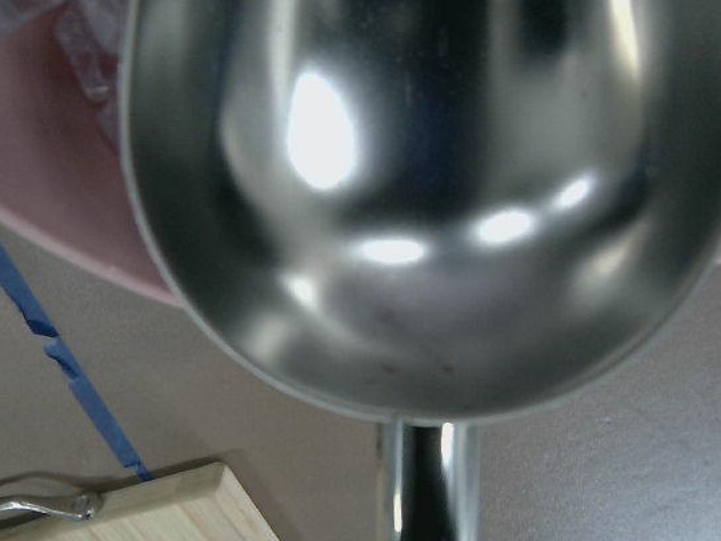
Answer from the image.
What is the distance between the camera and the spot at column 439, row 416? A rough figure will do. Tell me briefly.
Depth: 10 cm.
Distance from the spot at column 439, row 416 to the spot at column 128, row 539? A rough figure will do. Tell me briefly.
My estimate is 23 cm.
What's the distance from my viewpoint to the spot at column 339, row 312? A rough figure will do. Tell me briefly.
Somewhere near 10 cm.
